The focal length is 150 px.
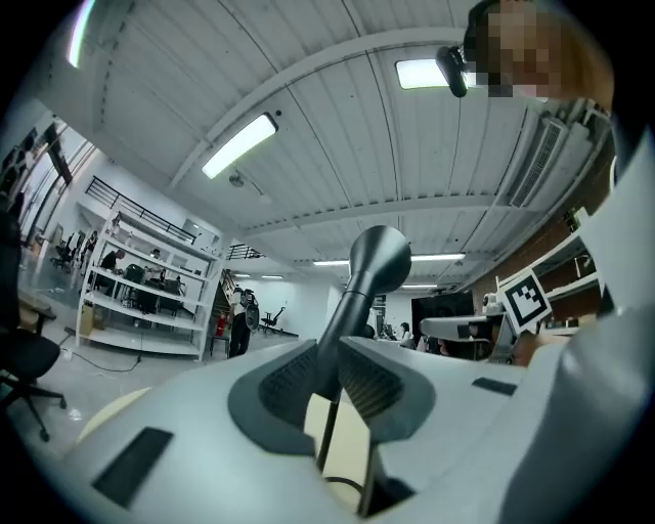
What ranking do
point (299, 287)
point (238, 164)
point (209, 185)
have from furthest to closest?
point (299, 287) → point (209, 185) → point (238, 164)

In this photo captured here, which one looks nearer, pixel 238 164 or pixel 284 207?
pixel 238 164

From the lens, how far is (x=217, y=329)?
102.37 inches

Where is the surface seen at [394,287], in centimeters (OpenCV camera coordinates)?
(11.3, 4.2, 24.6)

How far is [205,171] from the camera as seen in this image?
56.62 inches

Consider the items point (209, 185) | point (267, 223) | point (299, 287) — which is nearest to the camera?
point (209, 185)

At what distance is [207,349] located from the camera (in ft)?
8.130

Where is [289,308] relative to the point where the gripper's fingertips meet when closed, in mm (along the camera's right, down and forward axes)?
(-1417, 1677, 5407)

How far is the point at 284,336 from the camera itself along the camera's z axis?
5.372 m

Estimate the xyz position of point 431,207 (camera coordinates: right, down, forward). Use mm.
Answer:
(1483, -781, 1899)

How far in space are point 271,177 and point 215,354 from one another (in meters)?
3.446

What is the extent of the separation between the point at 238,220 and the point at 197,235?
573.8cm

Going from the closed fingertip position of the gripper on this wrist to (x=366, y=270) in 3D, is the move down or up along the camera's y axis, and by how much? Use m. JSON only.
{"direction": "up", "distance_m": 0.040}

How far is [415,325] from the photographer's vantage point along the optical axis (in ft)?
8.942

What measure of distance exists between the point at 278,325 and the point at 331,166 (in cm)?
553.0

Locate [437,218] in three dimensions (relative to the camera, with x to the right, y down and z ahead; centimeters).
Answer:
(192.8, -76.2, 232.5)

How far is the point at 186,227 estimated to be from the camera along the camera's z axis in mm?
6035

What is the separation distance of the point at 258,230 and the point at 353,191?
7.521 ft

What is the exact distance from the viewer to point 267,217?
3.011m

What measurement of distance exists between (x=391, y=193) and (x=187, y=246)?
3.272 meters

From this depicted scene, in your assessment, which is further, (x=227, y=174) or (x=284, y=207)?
(x=284, y=207)

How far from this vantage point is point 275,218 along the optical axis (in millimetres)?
3011

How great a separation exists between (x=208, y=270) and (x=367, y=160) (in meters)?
3.395

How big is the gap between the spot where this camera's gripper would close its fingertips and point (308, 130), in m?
1.906

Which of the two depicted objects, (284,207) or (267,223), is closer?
(284,207)

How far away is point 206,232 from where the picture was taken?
6.647 metres

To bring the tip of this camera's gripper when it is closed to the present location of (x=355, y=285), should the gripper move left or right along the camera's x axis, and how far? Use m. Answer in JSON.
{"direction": "right", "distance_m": 0.033}
